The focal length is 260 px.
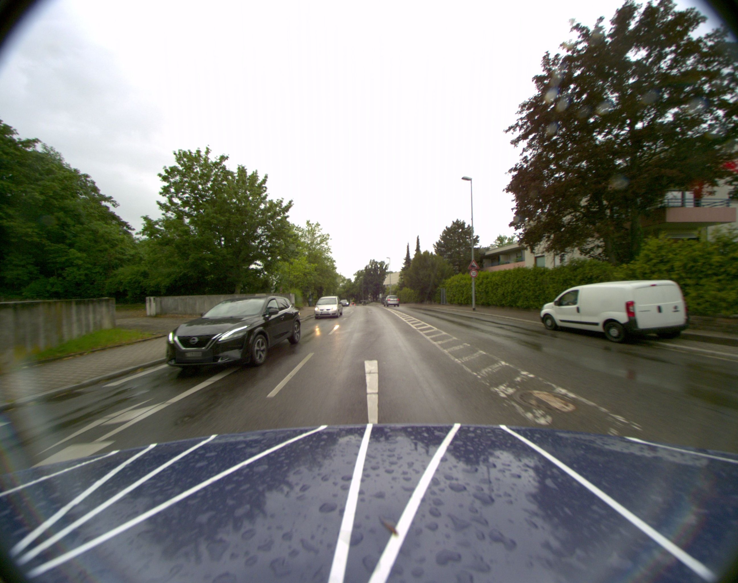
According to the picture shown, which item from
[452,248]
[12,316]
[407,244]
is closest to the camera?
[12,316]

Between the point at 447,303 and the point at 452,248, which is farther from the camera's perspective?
the point at 452,248

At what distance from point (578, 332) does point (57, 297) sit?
3637 centimetres

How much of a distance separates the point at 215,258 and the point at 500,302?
20787 millimetres

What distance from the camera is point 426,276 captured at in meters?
35.1

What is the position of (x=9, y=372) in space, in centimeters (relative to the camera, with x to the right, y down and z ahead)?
(-772, 166, 554)

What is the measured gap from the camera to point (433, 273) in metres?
36.7

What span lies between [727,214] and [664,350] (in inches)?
618

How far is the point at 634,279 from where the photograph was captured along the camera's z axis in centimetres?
966

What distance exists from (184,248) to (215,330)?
833 inches

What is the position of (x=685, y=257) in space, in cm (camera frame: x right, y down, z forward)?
(997, -116, 820)

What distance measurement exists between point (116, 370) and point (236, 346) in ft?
11.7

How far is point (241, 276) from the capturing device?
69.8ft

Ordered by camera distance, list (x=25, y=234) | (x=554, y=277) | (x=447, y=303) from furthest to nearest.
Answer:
(x=447, y=303)
(x=25, y=234)
(x=554, y=277)

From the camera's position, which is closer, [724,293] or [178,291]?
[724,293]

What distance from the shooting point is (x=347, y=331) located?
11.3 metres

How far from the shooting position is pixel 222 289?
24.8 meters

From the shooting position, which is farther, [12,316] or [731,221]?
[731,221]

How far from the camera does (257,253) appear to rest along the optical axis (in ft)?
74.0

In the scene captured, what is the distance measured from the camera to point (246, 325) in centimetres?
581

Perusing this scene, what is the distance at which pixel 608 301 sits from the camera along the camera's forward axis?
7487mm

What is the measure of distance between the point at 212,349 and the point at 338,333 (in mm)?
6258

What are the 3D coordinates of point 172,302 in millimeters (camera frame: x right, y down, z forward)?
(-13113, 554, 17167)
